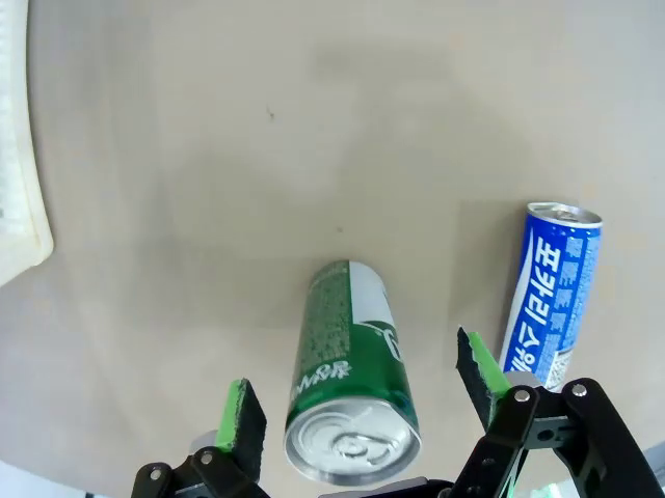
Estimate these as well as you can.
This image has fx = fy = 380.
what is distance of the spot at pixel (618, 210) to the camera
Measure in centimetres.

Approx. 21.9 centimetres.

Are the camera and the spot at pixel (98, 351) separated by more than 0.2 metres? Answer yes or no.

Yes.

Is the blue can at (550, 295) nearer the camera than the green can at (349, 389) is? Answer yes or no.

No.

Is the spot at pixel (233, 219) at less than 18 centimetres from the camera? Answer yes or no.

No.

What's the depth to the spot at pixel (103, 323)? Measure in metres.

Approx. 0.260 metres.

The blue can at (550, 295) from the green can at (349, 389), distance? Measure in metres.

Approx. 0.148 metres.

